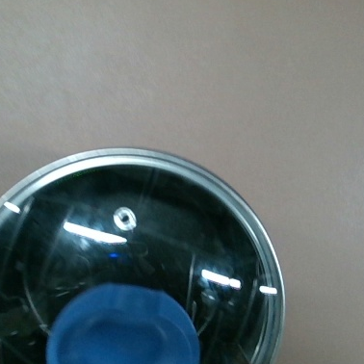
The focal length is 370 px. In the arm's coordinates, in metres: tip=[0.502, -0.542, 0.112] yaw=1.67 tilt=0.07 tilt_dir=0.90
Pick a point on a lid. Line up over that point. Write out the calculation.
Lid: pixel (123, 244)
Where the gripper would land: (111, 350)
Gap right in the picture ≈ 0.007 m
Gap up in the picture ≈ 0.042 m
Picture right, in the arm's axes = (cos(yaw), sin(yaw)) = (cos(1.67), sin(1.67)) = (-0.099, 0.995)
Picture up, in the arm's axes = (-sin(yaw), cos(yaw)) = (-0.995, -0.099)
Move = gap right × picture right + gap up × picture up = 0.007 × (-0.099, 0.995) + 0.042 × (-0.995, -0.099) = (-0.042, 0.003) m
Target = tip + move = (0.502, -0.542) + (-0.042, 0.003) = (0.460, -0.539) m
Distance to move = √((-0.042)² + 0.003²) = 0.042 m
Lined up before moving (within 0.02 m)? 0.042 ≥ 0.02, so no
